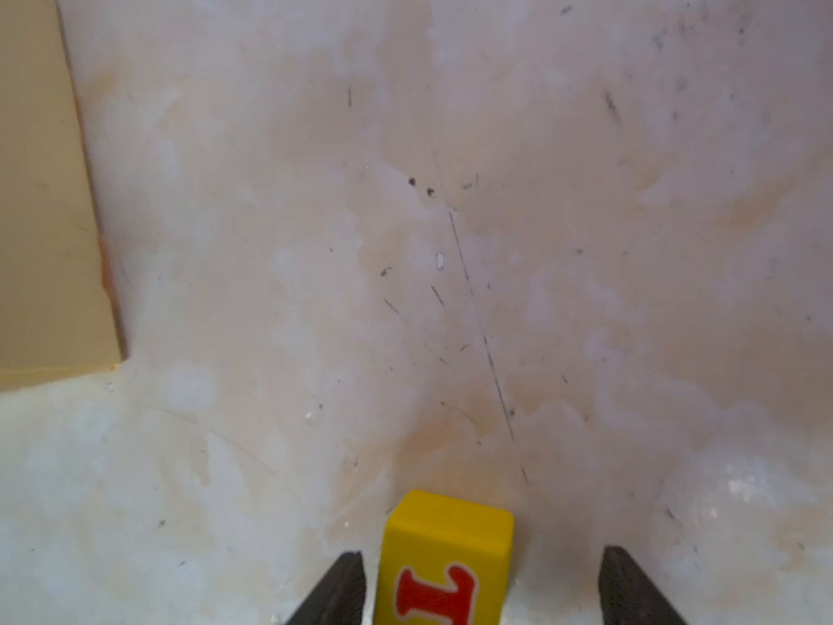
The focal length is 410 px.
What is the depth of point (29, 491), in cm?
12.8
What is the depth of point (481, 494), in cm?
10.9
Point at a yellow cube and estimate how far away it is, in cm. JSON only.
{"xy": [448, 538], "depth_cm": 9.2}
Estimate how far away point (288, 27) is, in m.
0.11
